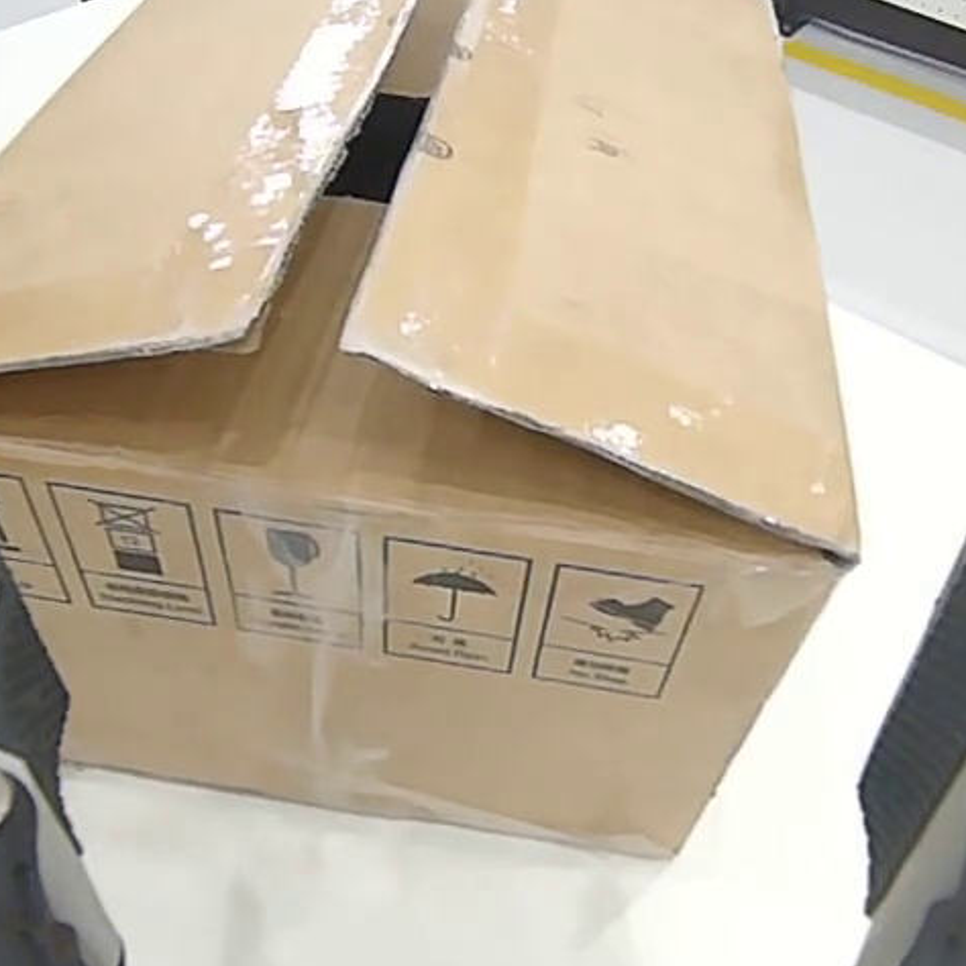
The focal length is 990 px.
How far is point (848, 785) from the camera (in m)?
0.348
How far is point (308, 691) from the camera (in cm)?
27.5
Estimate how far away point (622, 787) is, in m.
0.294
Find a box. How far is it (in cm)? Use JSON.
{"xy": [402, 288], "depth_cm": 21.2}
